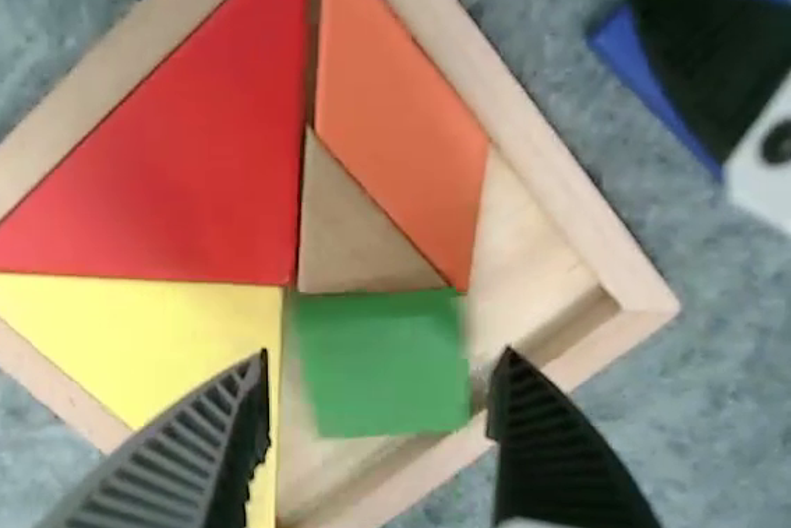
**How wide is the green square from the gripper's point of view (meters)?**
About 0.037 m.

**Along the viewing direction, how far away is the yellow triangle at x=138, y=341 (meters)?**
About 0.141 m.

